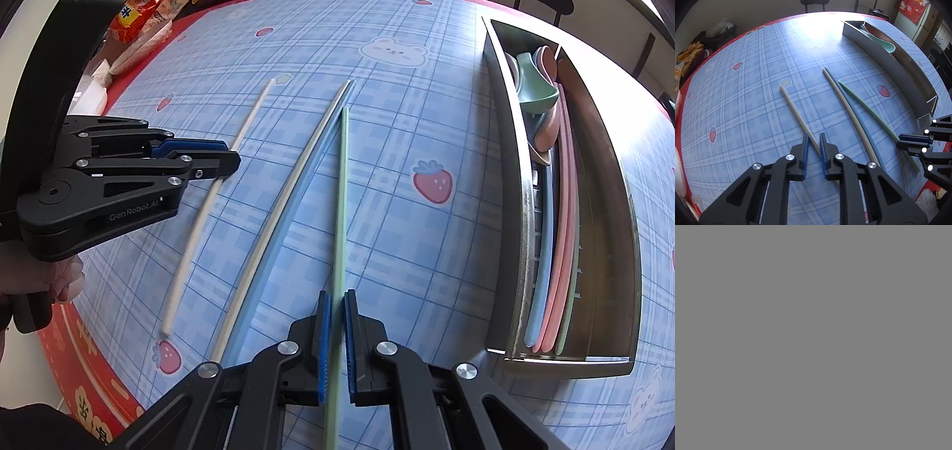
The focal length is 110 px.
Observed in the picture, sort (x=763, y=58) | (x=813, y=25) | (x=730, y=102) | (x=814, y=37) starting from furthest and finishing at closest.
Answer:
(x=813, y=25) > (x=814, y=37) > (x=763, y=58) > (x=730, y=102)

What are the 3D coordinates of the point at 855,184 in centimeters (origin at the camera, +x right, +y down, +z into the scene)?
(2.6, 4.4, 5.0)

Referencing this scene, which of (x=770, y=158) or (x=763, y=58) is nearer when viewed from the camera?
(x=770, y=158)

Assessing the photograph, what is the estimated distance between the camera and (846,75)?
167 millimetres

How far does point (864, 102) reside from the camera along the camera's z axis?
5.64 inches

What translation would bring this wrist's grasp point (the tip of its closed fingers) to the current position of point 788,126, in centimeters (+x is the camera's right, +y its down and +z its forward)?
(-3.2, -1.5, 0.7)

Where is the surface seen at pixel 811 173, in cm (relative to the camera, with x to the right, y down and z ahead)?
(-0.2, 7.6, 11.5)

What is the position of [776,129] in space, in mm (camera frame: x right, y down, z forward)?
(-49, 25, 136)

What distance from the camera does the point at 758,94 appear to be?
156 mm

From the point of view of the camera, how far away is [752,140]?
13.0 cm

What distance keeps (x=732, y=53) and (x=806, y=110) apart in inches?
11.69

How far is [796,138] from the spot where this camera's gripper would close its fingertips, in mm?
22

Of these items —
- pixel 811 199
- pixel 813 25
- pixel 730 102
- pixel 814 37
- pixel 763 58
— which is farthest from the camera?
pixel 813 25

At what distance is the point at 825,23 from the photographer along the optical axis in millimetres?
248

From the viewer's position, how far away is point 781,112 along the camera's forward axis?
145 millimetres

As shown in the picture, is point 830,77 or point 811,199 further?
point 830,77

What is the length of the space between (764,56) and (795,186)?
24.2 cm

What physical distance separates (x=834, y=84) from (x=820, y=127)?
68mm

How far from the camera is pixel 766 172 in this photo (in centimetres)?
6.5

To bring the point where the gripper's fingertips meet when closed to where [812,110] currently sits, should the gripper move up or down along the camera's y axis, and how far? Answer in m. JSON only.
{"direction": "up", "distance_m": 0.035}

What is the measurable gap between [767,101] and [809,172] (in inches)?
4.51

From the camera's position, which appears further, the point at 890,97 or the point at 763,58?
the point at 763,58

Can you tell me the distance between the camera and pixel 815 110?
0.477 ft

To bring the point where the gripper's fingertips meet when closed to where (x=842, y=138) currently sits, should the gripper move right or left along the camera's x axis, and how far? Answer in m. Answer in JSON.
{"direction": "right", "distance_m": 0.038}

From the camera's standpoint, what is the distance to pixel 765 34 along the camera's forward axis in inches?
9.15

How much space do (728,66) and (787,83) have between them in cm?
19.5

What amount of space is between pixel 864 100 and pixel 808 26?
0.265 meters
